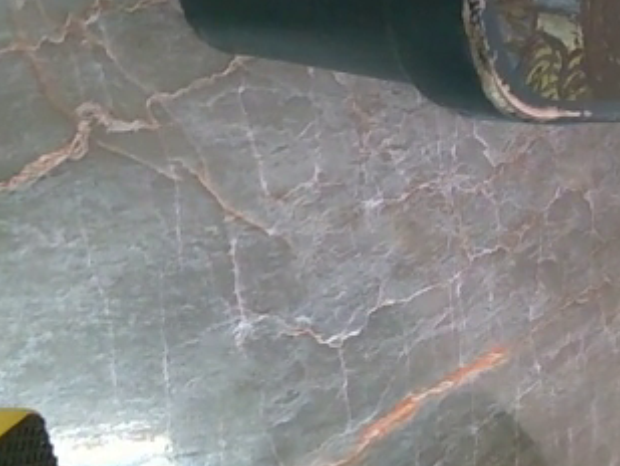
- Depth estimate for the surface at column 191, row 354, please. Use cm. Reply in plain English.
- The camera sees the surface at column 191, row 354 at a depth of 16.2 cm.
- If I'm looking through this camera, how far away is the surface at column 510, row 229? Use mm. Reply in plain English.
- The range from the camera to the surface at column 510, row 229 is 211 mm.
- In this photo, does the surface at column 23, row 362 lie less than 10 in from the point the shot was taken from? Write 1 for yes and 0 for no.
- 1
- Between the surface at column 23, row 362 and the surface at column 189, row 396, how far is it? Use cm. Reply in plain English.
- A string stretched from the surface at column 189, row 396 to the surface at column 23, row 362 would measure 3.4 cm.
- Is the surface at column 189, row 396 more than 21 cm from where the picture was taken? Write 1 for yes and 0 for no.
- 0
